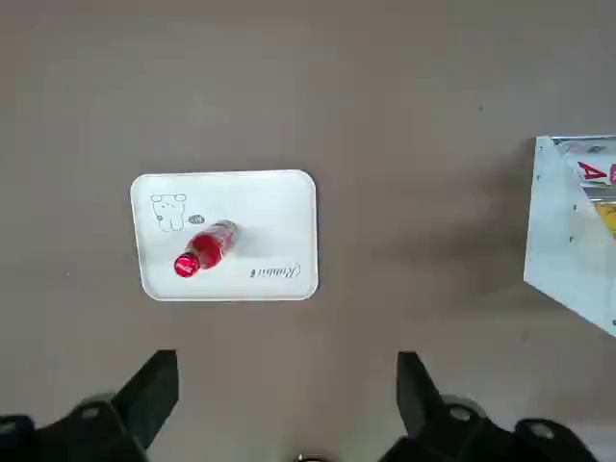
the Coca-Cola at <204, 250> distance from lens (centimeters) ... 49.6
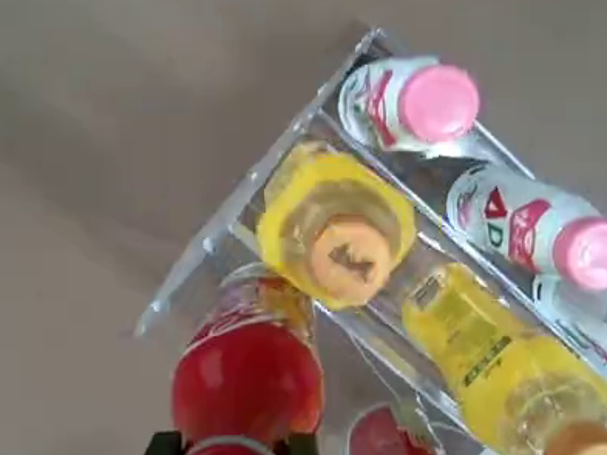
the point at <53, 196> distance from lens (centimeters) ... 50.7
